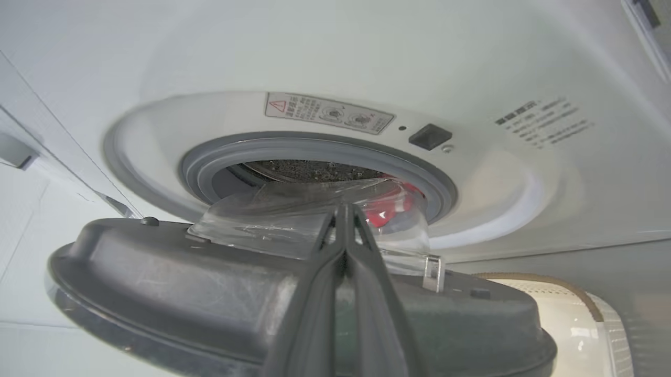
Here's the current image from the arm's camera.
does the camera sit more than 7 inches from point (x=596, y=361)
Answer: Yes
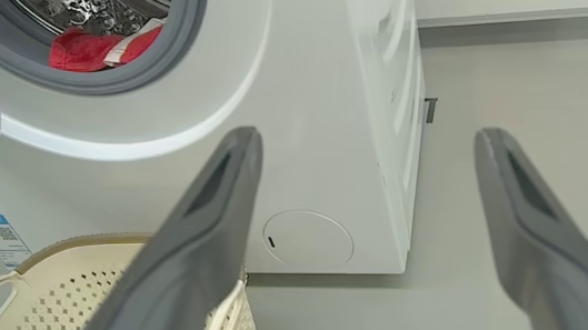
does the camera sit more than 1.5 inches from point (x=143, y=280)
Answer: Yes
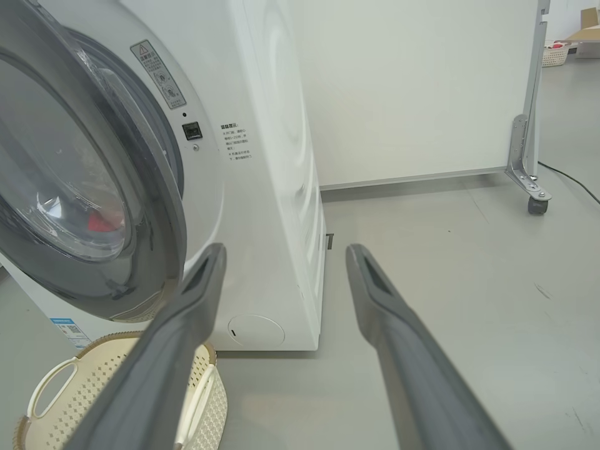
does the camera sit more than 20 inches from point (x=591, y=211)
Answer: Yes
